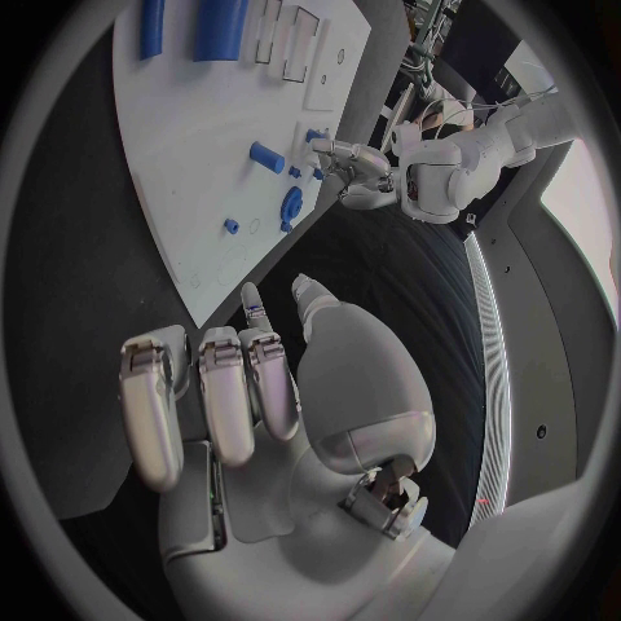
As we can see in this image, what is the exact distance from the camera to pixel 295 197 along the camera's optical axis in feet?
0.99

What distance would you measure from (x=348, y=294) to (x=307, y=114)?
699mm

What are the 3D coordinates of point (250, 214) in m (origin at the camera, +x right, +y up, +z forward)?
(-0.074, 0.103, 0.213)

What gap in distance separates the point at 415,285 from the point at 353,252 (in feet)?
1.78

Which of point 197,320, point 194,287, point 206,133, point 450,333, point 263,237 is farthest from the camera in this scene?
point 450,333

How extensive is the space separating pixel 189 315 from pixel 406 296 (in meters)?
1.14

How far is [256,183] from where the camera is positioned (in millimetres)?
189

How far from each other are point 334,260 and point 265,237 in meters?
0.63

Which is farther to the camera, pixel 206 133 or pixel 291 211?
pixel 291 211

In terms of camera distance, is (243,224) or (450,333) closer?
(243,224)

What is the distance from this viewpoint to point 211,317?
0.936 ft

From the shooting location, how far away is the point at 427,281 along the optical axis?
1197 millimetres

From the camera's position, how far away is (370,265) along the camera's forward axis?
0.99 metres

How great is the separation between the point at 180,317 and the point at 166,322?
2.4 cm

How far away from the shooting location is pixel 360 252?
3.286ft

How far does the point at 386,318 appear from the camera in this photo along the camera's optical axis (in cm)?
87.2

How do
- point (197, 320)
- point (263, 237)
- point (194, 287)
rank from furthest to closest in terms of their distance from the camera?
point (263, 237), point (197, 320), point (194, 287)

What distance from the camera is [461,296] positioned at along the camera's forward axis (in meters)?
1.37

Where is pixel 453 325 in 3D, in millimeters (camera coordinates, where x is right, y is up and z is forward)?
(1190, -95, 1101)

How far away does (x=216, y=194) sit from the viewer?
145 millimetres

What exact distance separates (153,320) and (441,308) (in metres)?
1.58

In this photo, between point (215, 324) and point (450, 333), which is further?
point (450, 333)

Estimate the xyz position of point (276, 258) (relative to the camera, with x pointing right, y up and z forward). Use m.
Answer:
(-0.073, 0.106, 0.428)
